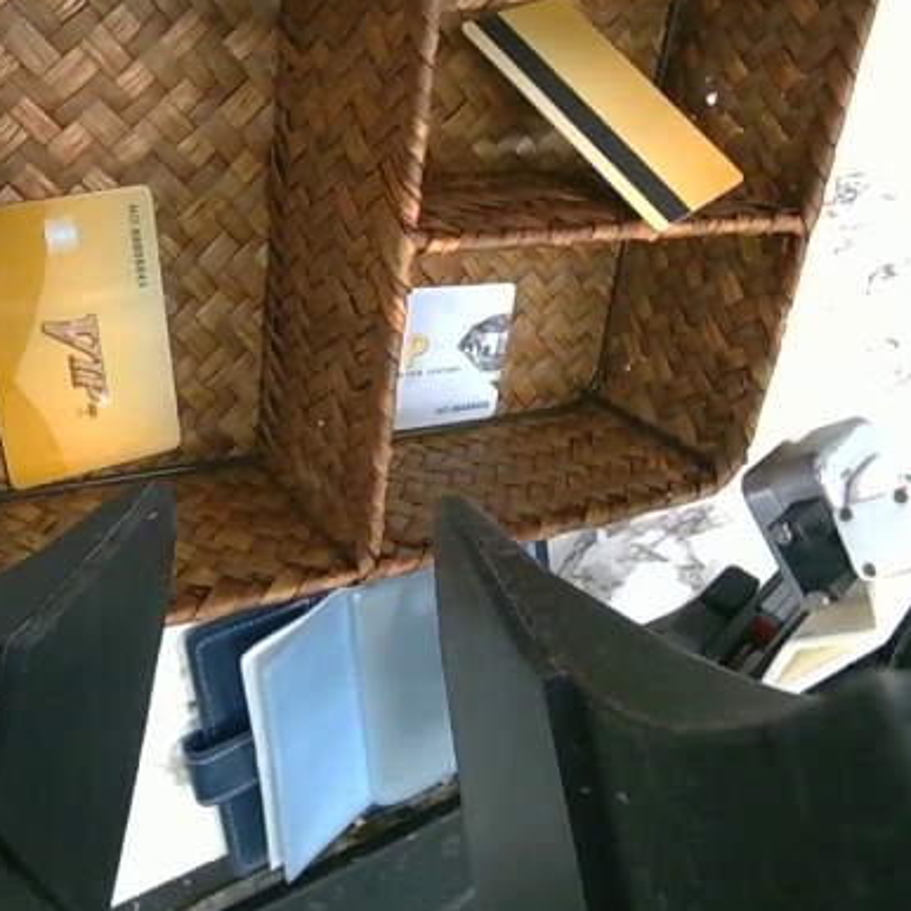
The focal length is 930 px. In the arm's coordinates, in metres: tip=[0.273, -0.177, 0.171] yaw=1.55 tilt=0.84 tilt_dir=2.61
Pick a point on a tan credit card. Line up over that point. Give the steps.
Tan credit card: pixel (62, 272)
Going straight down, the gripper lands at: (78, 393)
Offset right in the picture ≈ -0.005 m
Offset up in the picture ≈ 0.036 m
Picture right, in the arm's axes = (cos(yaw), sin(yaw)) = (cos(1.55), sin(1.55)) = (0.021, 1.000)
Picture up, in the arm's axes = (-sin(yaw), cos(yaw)) = (-1.000, 0.021)
Move = offset right × picture right + offset up × picture up = -0.005 × (0.021, 1.000) + 0.036 × (-1.000, 0.021) = (-0.036, -0.004) m
New position = tip + move = (0.273, -0.177) + (-0.036, -0.004) = (0.237, -0.181) m
Distance to move = √((-0.036)² + (-0.004)²) = 0.036 m
Lined up before the move (within 0.02 m)? 0.036 ≥ 0.02, so no
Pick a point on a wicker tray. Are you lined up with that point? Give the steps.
Wicker tray: pixel (204, 12)
Going straight down, the gripper lands at: (78, 393)
Offset right in the picture ≈ 0.032 m
Offset up in the picture ≈ 0.105 m
Picture right, in the arm's axes = (cos(yaw), sin(yaw)) = (cos(1.55), sin(1.55)) = (0.021, 1.000)
Picture up, in the arm's axes = (-sin(yaw), cos(yaw)) = (-1.000, 0.021)
Move = offset right × picture right + offset up × picture up = 0.032 × (0.021, 1.000) + 0.105 × (-1.000, 0.021) = (-0.104, 0.034) m
New position = tip + move = (0.273, -0.177) + (-0.104, 0.034) = (0.169, -0.143) m
Distance to move = √((-0.104)² + 0.034²) = 0.109 m
Lined up (within 0.02 m)? 0.109 ≥ 0.02, so no
